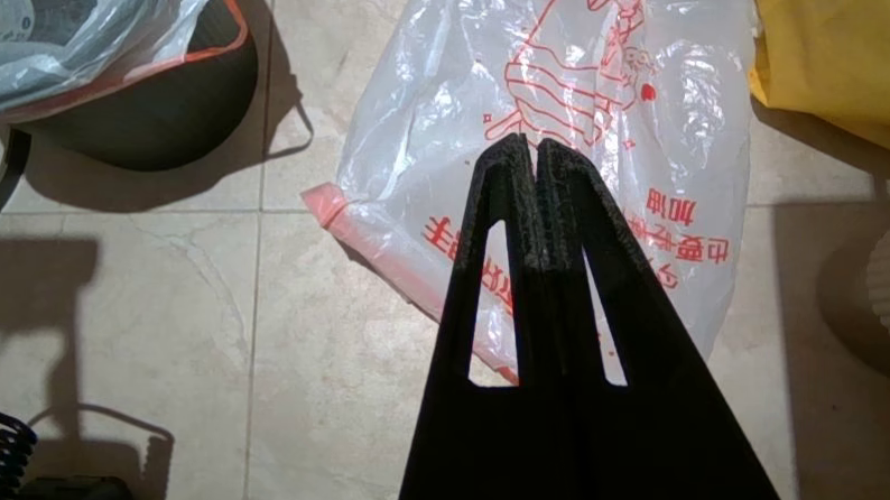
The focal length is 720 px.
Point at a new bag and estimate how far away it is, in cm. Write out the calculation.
Position in the image: (540, 66)
Edge pixels: (409, 3), (746, 190)
Apparent size = sqrt((746 - 409)^2 + (190 - 3)^2) = 385 px
True size ≈ 32.6 cm
Depth = focal length * true size / apparent size = 720 * 32.6 / 385 = 61.0 cm
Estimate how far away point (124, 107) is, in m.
0.530
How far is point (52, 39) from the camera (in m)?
0.555
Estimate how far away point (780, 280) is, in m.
0.662
